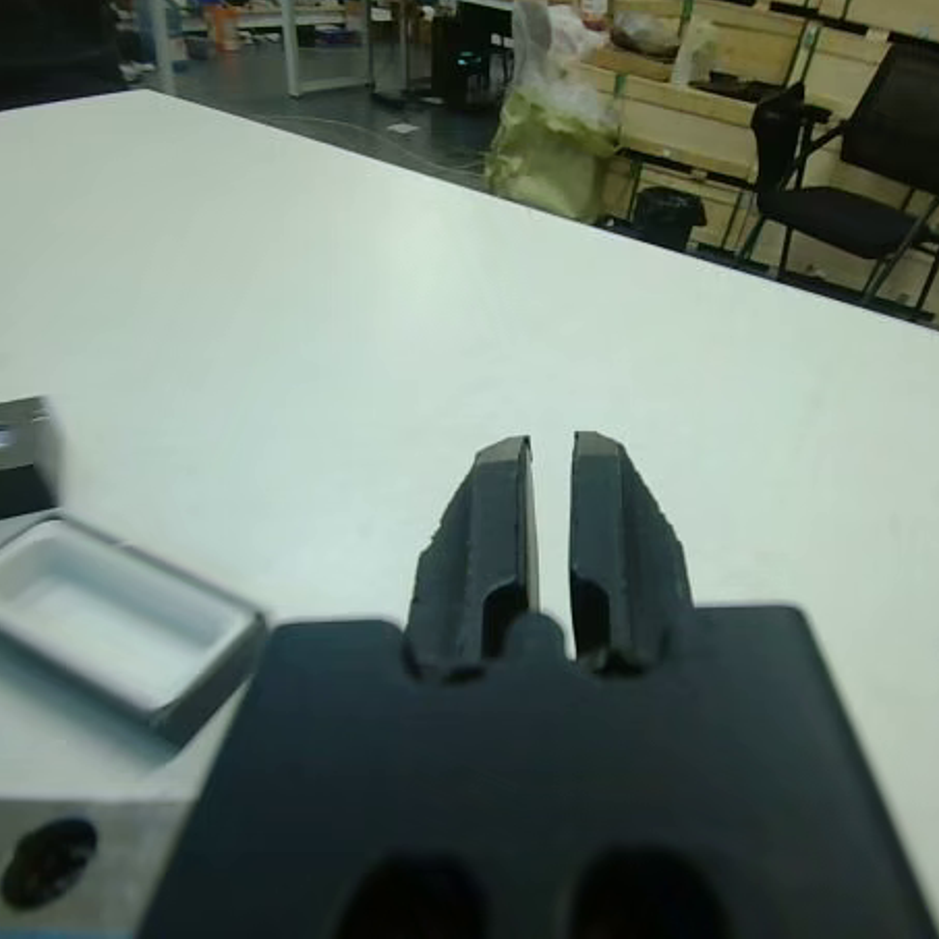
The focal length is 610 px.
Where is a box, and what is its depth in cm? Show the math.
Position in the image: (98, 620)
Opposite edges: (69, 670), (142, 552)
Span in the image = sqrt((142 - 69)^2 + (670 - 552)^2) = 139 px
True span ≈ 4.9 cm
Depth = focal length * true span / span in the image = 610 * 4.9 / 139 = 21.5 cm
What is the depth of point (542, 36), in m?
2.352
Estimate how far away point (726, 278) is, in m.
0.584
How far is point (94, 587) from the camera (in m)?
0.242
